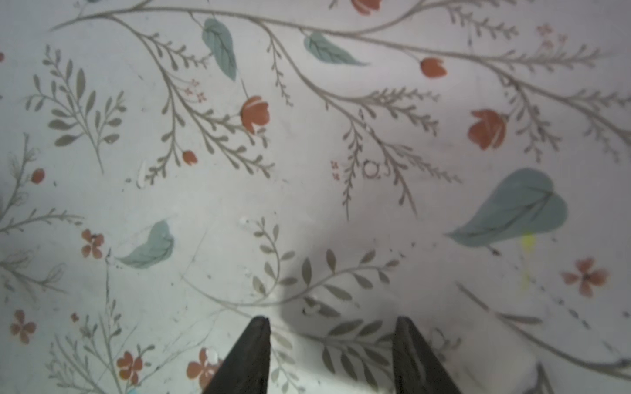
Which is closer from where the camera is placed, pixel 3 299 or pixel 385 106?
pixel 385 106

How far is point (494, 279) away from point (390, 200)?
39 mm

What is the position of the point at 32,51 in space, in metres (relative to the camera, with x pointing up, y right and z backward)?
(0.059, -0.121, -0.127)

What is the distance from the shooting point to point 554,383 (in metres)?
0.09

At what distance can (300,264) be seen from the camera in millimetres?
107

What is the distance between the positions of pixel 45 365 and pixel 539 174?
209 millimetres

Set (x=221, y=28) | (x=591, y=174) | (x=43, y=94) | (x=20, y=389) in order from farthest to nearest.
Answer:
(x=20, y=389) → (x=43, y=94) → (x=221, y=28) → (x=591, y=174)

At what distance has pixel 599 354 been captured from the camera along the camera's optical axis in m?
0.09

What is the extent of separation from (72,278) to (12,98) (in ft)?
0.26

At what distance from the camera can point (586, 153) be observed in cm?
8.0

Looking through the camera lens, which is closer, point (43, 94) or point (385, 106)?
point (385, 106)

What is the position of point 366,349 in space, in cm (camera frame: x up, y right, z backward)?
(-4.8, 1.8, -10.5)

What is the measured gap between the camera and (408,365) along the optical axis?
0.08 metres

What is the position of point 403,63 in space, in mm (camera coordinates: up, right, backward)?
(41, 29, -90)

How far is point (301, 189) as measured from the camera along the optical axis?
0.10 metres

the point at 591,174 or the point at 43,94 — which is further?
the point at 43,94

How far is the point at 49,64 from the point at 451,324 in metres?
0.18

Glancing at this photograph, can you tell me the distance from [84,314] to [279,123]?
115 millimetres

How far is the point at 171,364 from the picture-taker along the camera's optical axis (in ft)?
0.41

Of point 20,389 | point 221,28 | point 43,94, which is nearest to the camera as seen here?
point 221,28

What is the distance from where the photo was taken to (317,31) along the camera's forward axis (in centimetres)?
9.5

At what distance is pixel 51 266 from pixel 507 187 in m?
0.18

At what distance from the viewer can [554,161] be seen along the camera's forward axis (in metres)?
0.08
